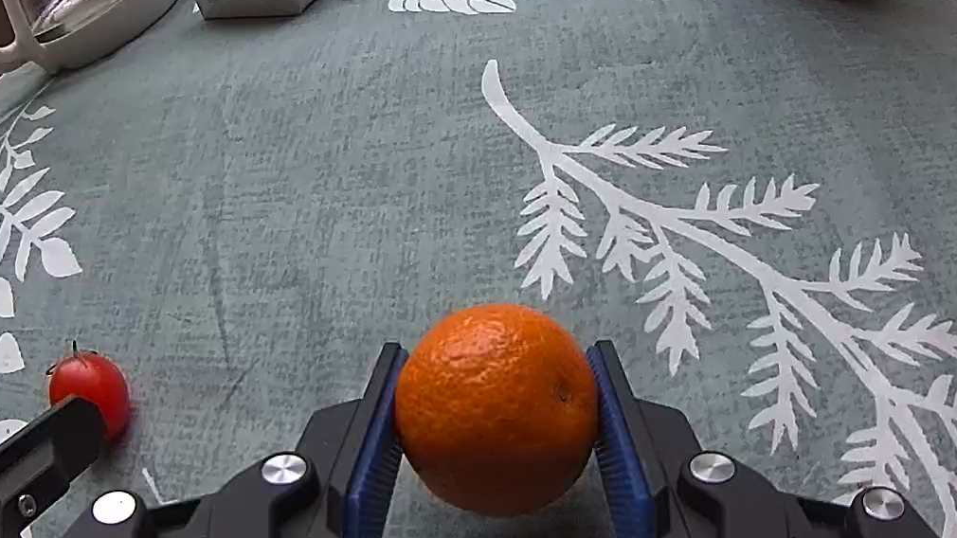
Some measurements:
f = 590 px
Could you tell me the width of the orange at 495,403? (in mm) Answer: About 36 mm
Judging from the image, how far is the orange at 495,403 from the small red tomato at 84,372? (in mm) Answer: About 131 mm
Distance of the orange at 495,403 from the lens? (in mm) Answer: About 91 mm
